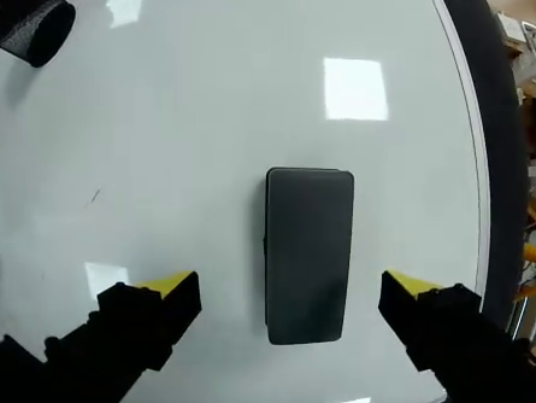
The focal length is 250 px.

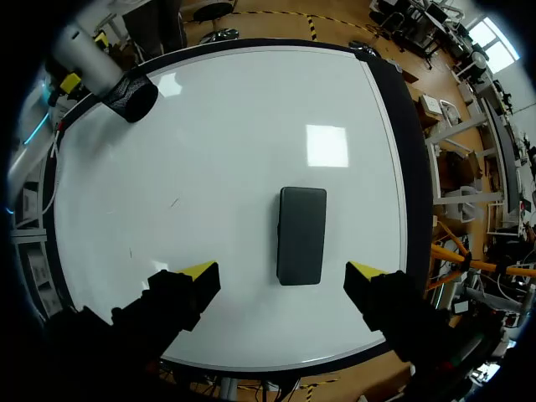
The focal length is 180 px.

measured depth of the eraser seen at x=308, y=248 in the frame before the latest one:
0.135 metres.
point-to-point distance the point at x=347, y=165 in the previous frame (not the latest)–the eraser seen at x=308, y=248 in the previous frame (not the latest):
0.070 metres.
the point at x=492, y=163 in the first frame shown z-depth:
0.168 metres.
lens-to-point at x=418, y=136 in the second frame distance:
0.243 metres.
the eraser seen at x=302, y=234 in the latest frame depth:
0.176 metres.
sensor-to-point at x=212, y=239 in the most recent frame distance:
0.213 metres.
